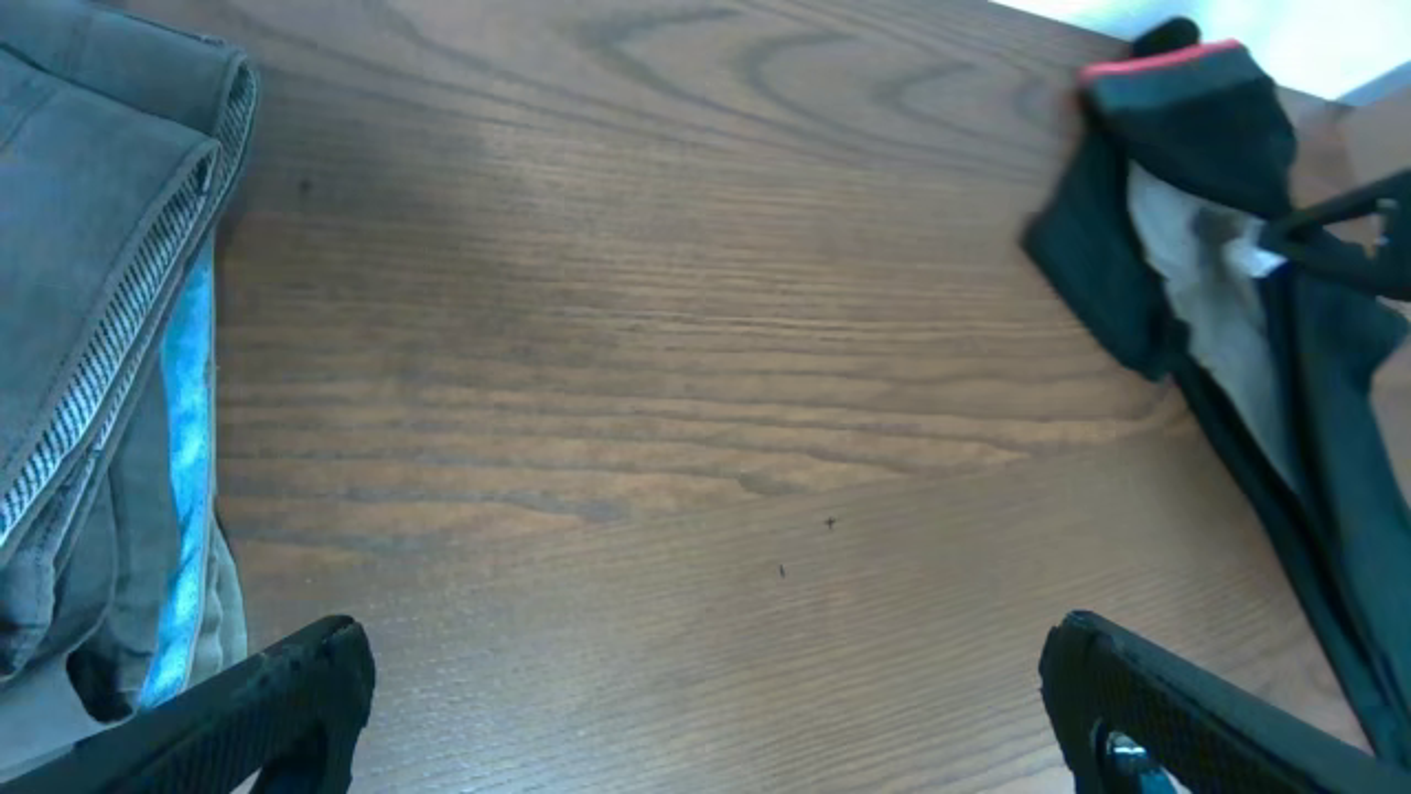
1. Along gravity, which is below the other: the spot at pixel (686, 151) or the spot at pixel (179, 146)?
the spot at pixel (686, 151)
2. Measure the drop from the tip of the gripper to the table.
216 millimetres
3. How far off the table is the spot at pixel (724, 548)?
0 millimetres
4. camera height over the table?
307 millimetres
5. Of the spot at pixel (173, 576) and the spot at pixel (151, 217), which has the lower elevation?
the spot at pixel (173, 576)
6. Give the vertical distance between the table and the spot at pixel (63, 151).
77 millimetres
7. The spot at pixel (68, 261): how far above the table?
75 millimetres
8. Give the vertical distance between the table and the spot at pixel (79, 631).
51 millimetres
